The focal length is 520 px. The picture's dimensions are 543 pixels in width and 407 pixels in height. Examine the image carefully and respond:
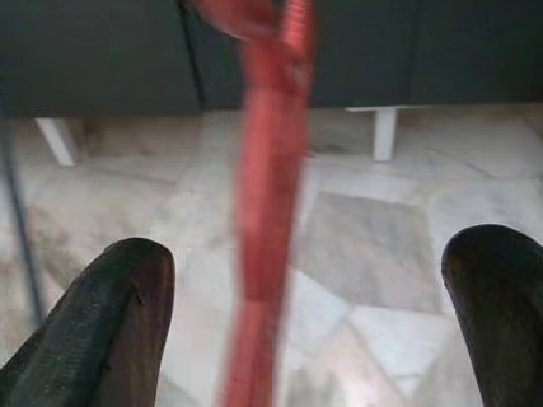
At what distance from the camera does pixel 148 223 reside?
41.34 inches

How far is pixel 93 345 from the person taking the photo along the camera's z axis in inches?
2.50

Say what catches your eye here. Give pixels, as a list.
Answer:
- thin red plastic hanger (270, 241)

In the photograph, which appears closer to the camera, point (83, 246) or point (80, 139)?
point (83, 246)

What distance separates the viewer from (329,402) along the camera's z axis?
2.672 ft

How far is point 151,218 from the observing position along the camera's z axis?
105.7 centimetres

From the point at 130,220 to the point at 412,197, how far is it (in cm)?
57.7

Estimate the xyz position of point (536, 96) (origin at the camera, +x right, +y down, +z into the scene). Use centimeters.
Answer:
(45.8, -18.6, 89.6)

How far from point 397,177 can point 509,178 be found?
228mm

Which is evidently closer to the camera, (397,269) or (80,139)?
(397,269)

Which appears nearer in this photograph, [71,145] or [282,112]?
[282,112]

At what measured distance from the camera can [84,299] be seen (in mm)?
71

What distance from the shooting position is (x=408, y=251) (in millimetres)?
978

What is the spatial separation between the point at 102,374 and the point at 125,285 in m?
0.017

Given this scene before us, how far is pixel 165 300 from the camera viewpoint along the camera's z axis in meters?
0.101

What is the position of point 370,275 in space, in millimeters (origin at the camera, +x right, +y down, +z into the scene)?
(183, 133, 953)

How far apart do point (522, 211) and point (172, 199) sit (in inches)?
27.81

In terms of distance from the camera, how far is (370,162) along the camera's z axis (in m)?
1.123
